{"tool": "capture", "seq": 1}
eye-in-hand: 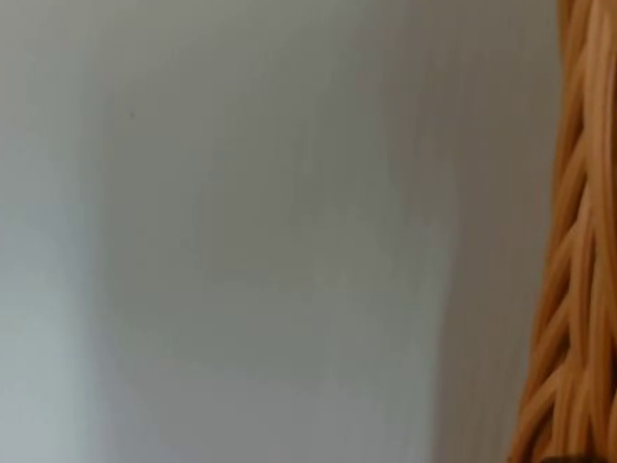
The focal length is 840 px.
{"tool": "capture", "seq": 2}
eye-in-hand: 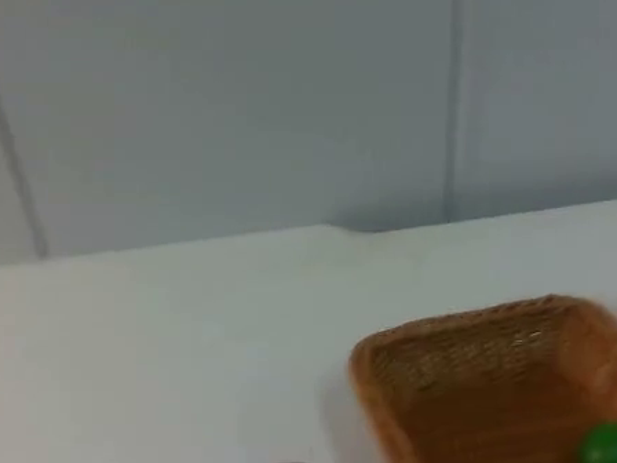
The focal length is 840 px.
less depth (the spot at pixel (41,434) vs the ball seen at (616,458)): The ball seen at (616,458).
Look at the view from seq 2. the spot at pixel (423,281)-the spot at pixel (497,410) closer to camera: The spot at pixel (497,410).
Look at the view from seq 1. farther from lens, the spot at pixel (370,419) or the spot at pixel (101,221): The spot at pixel (370,419).
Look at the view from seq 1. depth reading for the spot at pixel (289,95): 169 mm.
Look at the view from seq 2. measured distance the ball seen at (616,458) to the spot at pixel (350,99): 404 mm.
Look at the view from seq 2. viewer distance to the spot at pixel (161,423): 621 mm.
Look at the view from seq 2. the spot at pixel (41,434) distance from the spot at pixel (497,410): 336 mm.
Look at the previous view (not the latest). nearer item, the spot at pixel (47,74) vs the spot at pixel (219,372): The spot at pixel (47,74).
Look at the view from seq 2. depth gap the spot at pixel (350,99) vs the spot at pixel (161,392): 141 mm.
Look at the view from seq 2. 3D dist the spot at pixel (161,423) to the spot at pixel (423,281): 280 mm.
